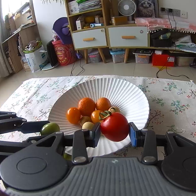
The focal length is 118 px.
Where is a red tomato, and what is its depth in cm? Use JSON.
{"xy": [114, 126], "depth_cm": 12.4}
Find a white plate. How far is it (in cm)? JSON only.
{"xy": [131, 91], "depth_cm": 26.7}
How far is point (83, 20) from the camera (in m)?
1.019
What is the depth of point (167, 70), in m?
1.022
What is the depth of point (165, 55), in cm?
101.2
